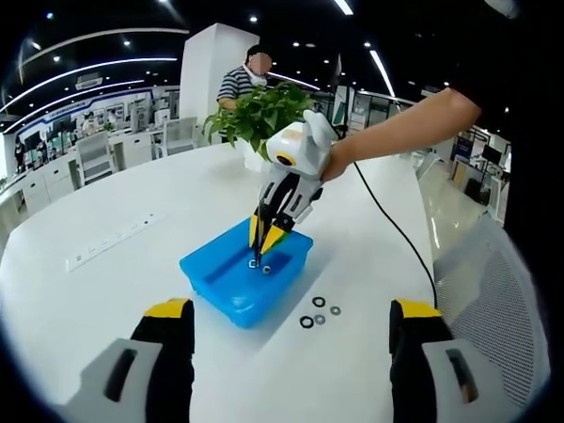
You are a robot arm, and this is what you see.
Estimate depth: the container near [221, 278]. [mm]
The camera is 279 millimeters from the container near [221, 278].
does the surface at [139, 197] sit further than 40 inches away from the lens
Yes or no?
No
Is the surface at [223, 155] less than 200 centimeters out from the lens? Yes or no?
Yes
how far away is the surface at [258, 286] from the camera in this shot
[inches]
It's roughly 10.8 inches from the lens.
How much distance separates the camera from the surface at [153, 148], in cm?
The surface at [153, 148] sits about 210.8 centimeters away.
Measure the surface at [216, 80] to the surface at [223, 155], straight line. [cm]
About 254.6 centimeters, straight-line.
